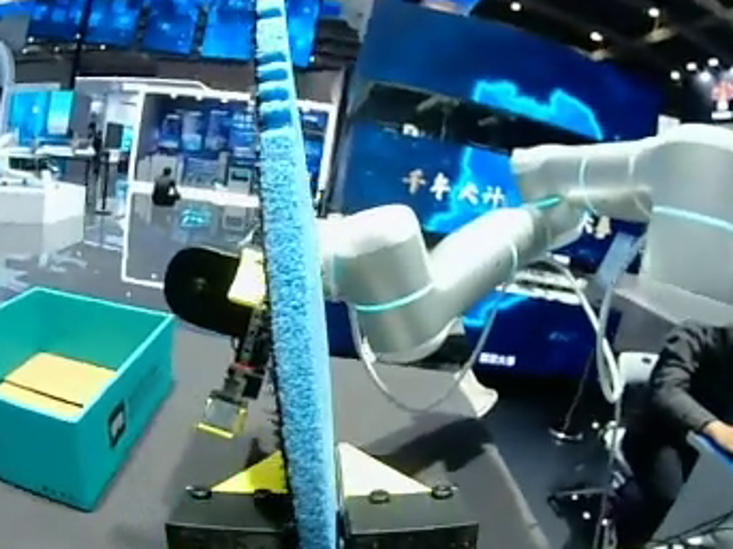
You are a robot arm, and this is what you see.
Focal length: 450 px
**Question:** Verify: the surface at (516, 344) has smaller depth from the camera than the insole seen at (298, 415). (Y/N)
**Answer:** N.

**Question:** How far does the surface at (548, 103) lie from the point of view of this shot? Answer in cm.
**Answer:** 249.0 centimeters.

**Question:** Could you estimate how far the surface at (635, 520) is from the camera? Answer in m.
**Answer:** 1.264 meters.

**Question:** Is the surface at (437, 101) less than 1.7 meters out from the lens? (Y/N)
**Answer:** N.

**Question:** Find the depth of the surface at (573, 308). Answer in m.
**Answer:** 2.689 meters.

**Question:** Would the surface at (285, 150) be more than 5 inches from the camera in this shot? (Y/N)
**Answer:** N.

